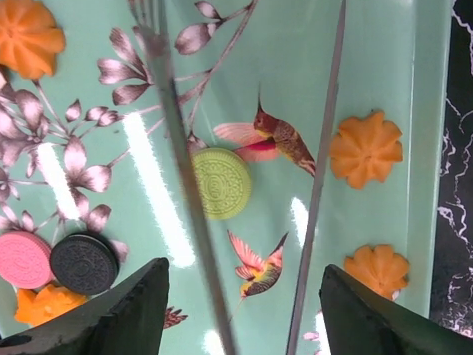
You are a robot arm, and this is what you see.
Input: What width must the gripper clear to close on the orange cookie located at [366, 147]?
Output: Roughly 1.6 inches
Input: How far is the black cookie located at [84, 262] to the green tray located at [270, 51]?
Output: Roughly 7.0 inches
Input: Depth to the black cookie located at [84, 262], please.
Output: Roughly 10.3 inches
Input: What's the camera depth reading for the orange cookie located at [366, 147]?
Output: Roughly 8.6 inches
Input: How far is the green tray located at [270, 51] from where the picture was taken?
Output: Roughly 8.3 inches
